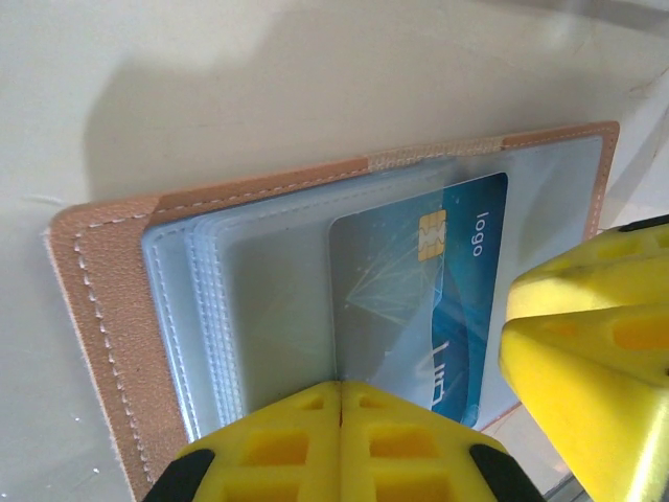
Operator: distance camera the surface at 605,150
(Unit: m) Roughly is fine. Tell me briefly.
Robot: Depth: 0.13 m.
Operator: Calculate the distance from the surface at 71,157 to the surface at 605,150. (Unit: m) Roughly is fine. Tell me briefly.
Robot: approx 0.15 m
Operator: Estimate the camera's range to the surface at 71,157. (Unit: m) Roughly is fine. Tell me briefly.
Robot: Its depth is about 0.06 m.
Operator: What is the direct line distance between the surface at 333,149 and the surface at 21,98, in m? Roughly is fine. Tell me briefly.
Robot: It comes to 0.05 m.
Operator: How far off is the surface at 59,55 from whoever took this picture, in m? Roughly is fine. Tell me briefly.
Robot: 0.06 m.
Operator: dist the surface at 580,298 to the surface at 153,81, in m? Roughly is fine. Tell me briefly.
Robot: I get 0.11 m.
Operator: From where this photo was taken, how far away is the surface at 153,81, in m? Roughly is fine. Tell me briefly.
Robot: Depth: 0.06 m.
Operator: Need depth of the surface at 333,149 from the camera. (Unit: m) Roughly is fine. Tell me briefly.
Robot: Close to 0.08 m.
